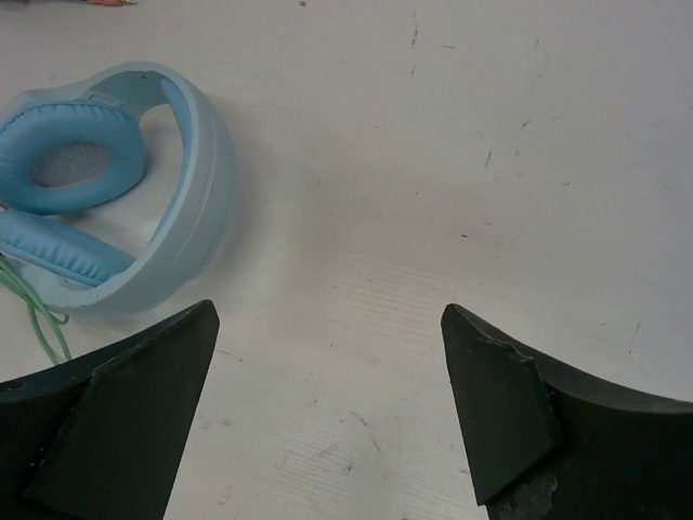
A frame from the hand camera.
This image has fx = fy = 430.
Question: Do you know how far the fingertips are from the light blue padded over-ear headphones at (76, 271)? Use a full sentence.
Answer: From the fingertips, the distance to the light blue padded over-ear headphones at (76, 271) comes to 215 millimetres.

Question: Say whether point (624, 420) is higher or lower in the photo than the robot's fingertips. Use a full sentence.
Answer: In the photo, point (624, 420) appears lower than the robot's fingertips.

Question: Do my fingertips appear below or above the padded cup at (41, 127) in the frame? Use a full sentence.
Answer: In the frame, the fingertips are below the padded cup at (41, 127).

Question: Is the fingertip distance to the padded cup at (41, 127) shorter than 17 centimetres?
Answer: no

